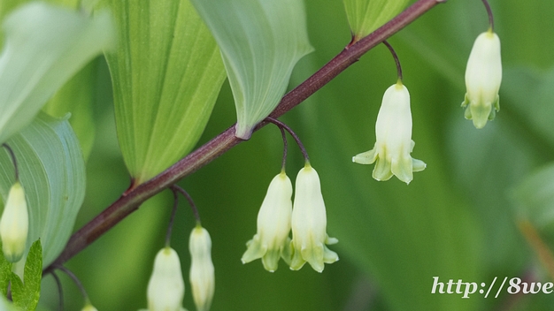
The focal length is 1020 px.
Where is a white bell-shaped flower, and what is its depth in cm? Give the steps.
Position in the image: (310, 223)
Edges: (305, 162), (314, 269)
Span in pixels = √((314 − 305)² + (269 − 162)²) = 107 px
Actual span ≈ 2.1 cm
Depth = focal length × actual span ÷ span in pixels = 1020 × 2.1 ÷ 107 = 20.0 cm
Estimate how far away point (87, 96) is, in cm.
22.4
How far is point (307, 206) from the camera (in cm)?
19.9
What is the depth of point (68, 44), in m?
0.158
